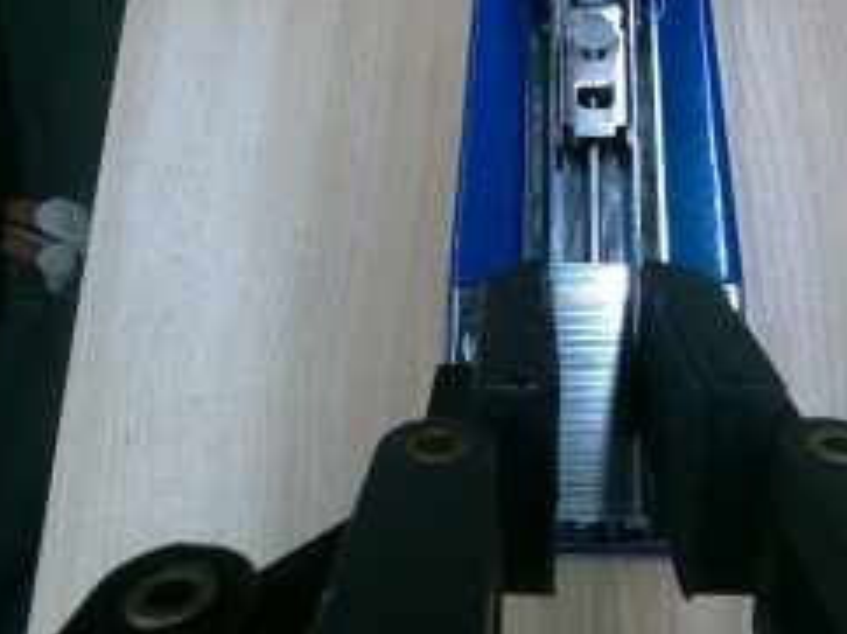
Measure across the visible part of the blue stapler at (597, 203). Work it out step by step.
Physical size: about 5.3 cm
Opposite edges: (460, 203), (733, 203)
Size in the image = 733 - 460 = 273 px
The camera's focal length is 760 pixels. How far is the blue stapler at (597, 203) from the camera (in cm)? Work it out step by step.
Depth = focal length * physical size / size in the image = 760 * 5.3 / 273 = 14.8 cm
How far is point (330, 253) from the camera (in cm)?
16.3
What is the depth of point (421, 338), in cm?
15.7
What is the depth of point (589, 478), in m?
0.098
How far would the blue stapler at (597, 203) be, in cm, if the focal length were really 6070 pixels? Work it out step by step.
Depth = focal length * physical size / size in the image = 6070 * 5.3 / 273 = 117.8 cm
